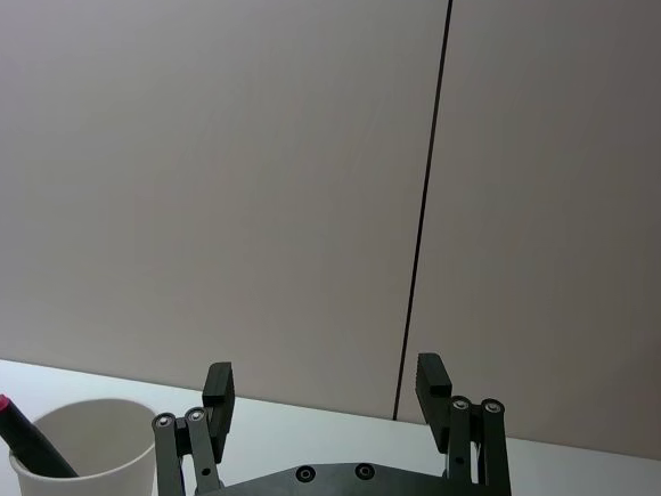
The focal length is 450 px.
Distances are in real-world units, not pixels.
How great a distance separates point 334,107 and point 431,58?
10.3 cm

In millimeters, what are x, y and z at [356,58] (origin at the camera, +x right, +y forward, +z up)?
(25, 434, 185)

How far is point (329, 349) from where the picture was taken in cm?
52.0

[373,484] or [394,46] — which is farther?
[394,46]

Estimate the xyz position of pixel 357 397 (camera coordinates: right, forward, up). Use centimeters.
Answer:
(3.1, 53.2, -17.5)

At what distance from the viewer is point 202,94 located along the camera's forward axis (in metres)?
0.461

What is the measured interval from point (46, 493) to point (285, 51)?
40.2cm

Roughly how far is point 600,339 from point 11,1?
2.349 feet

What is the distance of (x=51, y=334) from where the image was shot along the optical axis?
55.7cm

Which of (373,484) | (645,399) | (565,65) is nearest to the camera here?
(373,484)

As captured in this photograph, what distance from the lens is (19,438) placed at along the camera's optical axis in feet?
0.844

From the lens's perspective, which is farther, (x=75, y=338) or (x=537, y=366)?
(x=75, y=338)

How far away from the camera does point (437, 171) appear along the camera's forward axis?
45.4 centimetres

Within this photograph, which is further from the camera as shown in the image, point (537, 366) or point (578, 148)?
point (537, 366)

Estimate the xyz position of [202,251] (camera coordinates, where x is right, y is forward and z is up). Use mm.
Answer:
(-147, 508, -4)

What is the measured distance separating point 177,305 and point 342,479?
18.58 inches

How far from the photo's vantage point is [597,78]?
0.412m

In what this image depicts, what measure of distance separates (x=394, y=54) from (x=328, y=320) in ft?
0.947

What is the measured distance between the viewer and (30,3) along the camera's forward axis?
0.455 metres

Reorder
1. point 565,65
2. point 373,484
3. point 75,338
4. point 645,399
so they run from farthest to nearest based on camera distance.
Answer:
point 75,338 → point 645,399 → point 565,65 → point 373,484

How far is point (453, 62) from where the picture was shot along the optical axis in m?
0.424

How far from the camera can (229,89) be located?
457mm

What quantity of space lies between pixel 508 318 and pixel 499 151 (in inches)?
6.98
